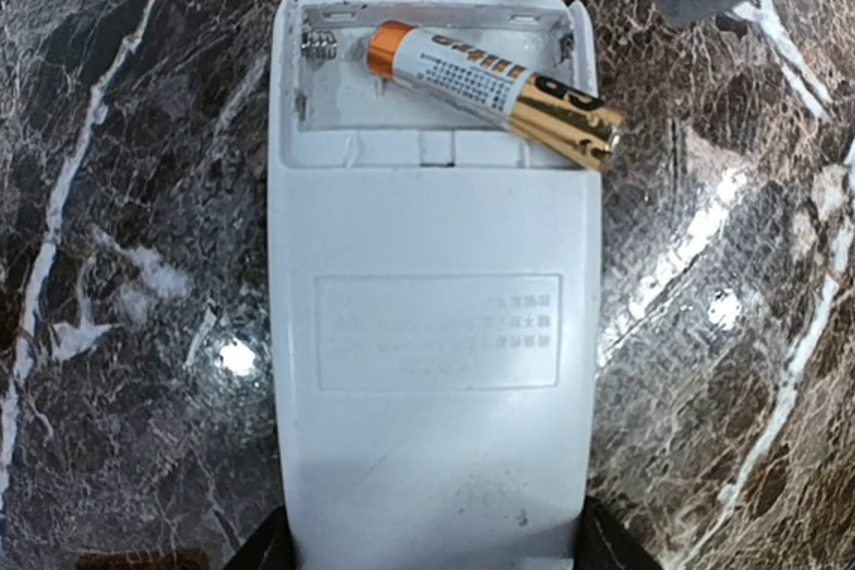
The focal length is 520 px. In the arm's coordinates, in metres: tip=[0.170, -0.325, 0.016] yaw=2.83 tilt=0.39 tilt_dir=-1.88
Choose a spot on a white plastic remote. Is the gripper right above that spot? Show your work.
White plastic remote: at (437, 389)
Going straight down, the gripper lands at: (437, 530)
Offset right in the picture ≈ 0.000 m
Offset up in the picture ≈ 0.034 m
Picture right, in the arm's axes = (cos(yaw), sin(yaw)) = (cos(2.83), sin(2.83)) = (-0.952, 0.307)
Picture up, in the arm's axes = (-sin(yaw), cos(yaw)) = (-0.307, -0.952)
Move = offset right × picture right + offset up × picture up = 0.000 × (-0.952, 0.307) + 0.034 × (-0.307, -0.952) = (-0.010, -0.032) m
Target = tip + move = (0.170, -0.325) + (-0.010, -0.032) = (0.160, -0.357) m
Length of the move = √((-0.010)² + (-0.032)²) = 0.034 m
Lined up (within 0.02 m)? 0.034 ≥ 0.02, so no
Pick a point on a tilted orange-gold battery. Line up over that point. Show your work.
Tilted orange-gold battery: at (495, 95)
Going straight down, the gripper lands at: (437, 530)
Offset right in the picture ≈ 0.009 m
Offset up in the picture ≈ 0.079 m
Picture right, in the arm's axes = (cos(yaw), sin(yaw)) = (cos(2.83), sin(2.83)) = (-0.952, 0.307)
Picture up, in the arm's axes = (-sin(yaw), cos(yaw)) = (-0.307, -0.952)
Move = offset right × picture right + offset up × picture up = 0.009 × (-0.952, 0.307) + 0.079 × (-0.307, -0.952) = (-0.033, -0.072) m
Target = tip + move = (0.170, -0.325) + (-0.033, -0.072) = (0.137, -0.397) m
Length of the move = √((-0.033)² + (-0.072)²) = 0.079 m
Lined up already (within 0.02 m)? 0.079 ≥ 0.02, so no
